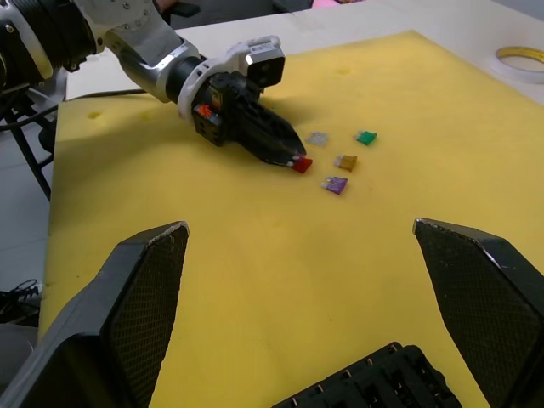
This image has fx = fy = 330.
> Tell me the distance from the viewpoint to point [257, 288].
Approximately 22.6 cm
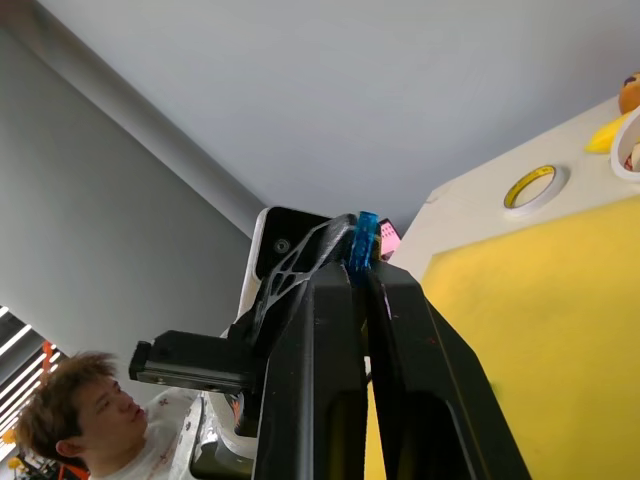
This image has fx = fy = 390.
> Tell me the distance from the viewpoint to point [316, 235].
Approximately 11.8 cm
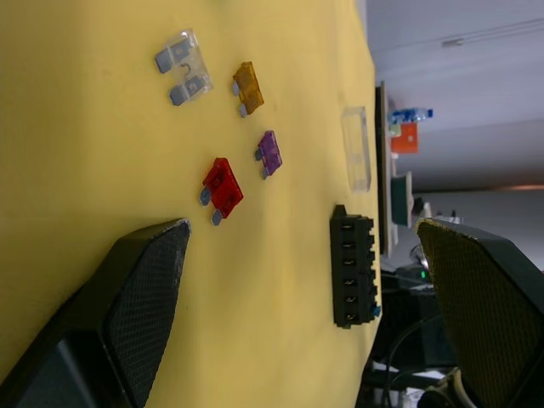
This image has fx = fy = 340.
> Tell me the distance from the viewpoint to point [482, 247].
Approximately 7.1 cm
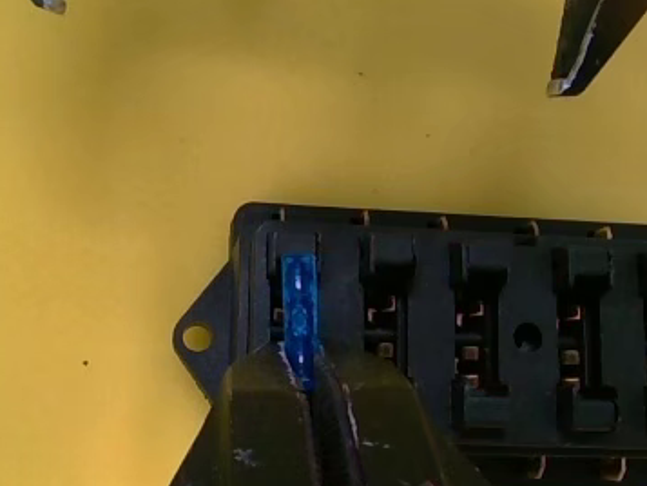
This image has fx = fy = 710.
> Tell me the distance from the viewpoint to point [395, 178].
Approximately 14.4 cm
